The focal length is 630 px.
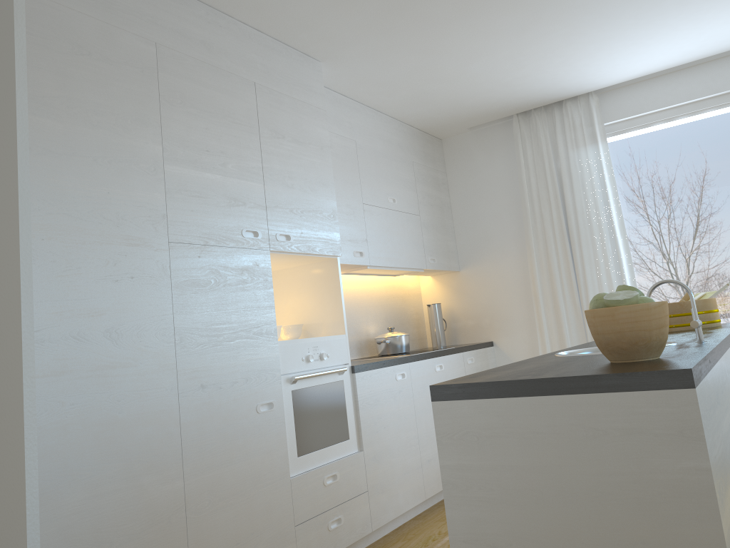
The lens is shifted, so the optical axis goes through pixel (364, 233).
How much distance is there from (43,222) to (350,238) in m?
2.13

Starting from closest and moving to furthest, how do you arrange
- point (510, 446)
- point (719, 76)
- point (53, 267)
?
point (510, 446) → point (53, 267) → point (719, 76)

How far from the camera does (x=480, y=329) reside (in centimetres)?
515

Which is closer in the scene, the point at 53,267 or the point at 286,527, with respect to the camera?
the point at 53,267

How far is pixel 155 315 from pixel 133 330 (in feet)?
0.37

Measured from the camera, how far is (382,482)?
343cm

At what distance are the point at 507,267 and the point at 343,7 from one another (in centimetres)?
270

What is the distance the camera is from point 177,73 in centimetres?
272

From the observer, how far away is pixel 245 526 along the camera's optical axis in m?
2.57

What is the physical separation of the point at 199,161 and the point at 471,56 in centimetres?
194

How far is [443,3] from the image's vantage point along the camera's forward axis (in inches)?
126

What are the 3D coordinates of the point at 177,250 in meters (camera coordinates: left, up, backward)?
(0.75, -0.06, -2.54)

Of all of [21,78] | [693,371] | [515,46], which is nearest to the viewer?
[21,78]

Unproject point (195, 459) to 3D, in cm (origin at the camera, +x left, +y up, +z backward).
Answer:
(65, -86, -242)

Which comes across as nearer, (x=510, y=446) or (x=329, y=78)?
(x=510, y=446)

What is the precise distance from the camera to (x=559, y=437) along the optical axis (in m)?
1.41

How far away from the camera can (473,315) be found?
17.0ft

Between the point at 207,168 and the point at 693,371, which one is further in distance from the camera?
the point at 207,168

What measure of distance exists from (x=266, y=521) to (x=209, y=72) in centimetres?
199

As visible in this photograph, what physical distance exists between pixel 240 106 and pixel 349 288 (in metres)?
1.90

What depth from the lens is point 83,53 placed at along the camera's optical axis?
91.9 inches

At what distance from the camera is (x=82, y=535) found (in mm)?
2001

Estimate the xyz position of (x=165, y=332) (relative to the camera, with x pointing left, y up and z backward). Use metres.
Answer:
(0.76, -0.37, -2.41)
